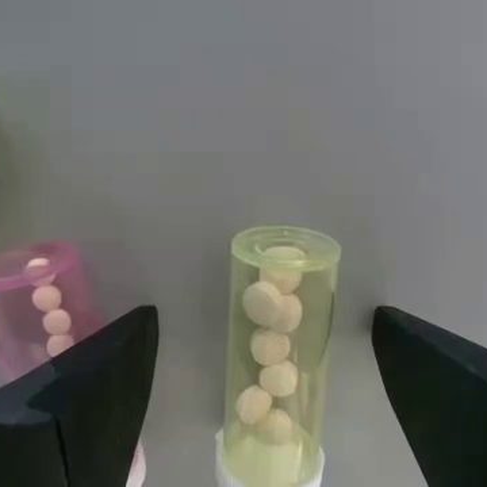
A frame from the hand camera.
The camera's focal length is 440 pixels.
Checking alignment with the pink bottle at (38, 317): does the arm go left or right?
left
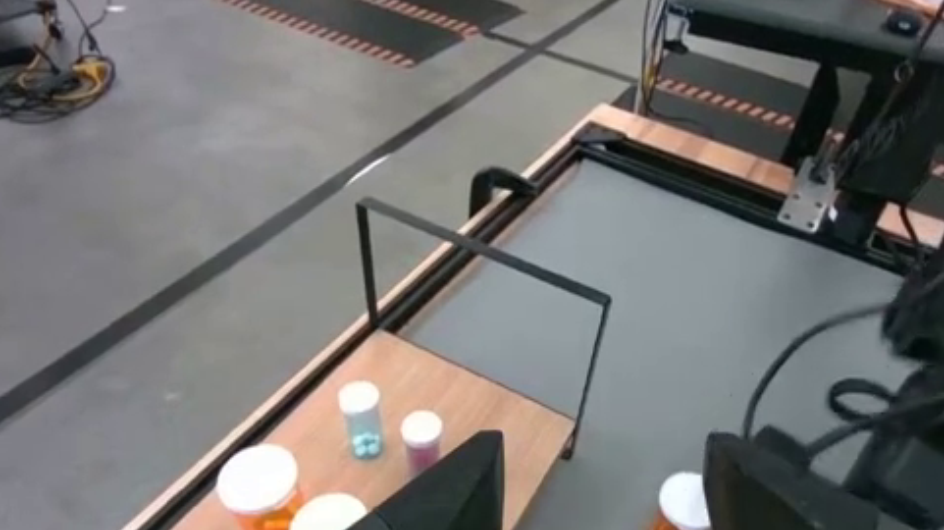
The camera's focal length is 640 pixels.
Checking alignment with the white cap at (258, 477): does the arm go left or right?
left
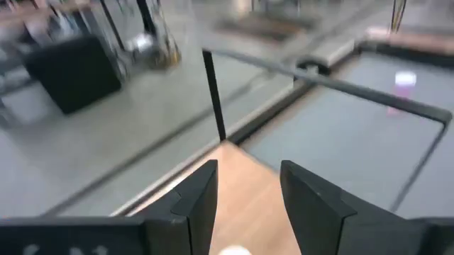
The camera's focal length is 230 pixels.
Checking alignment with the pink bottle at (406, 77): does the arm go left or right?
right
